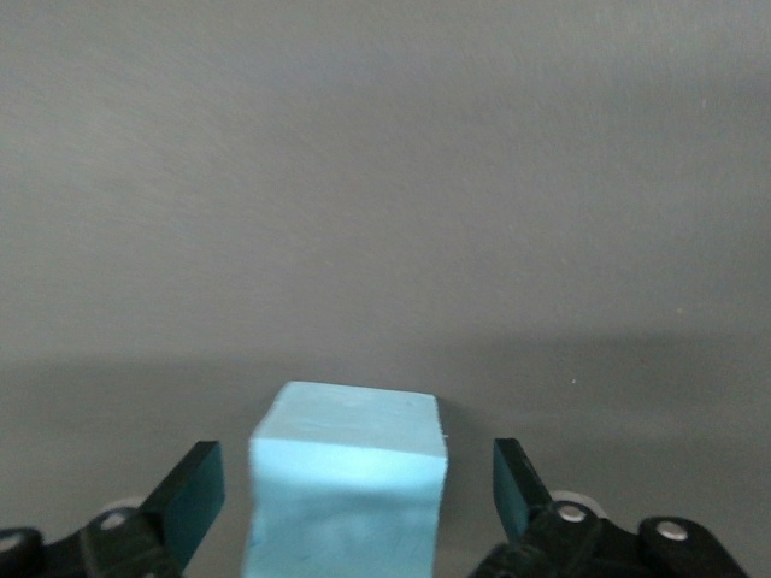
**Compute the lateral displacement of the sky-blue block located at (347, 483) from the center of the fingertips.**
Left 3 mm

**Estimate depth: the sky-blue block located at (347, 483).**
146 mm

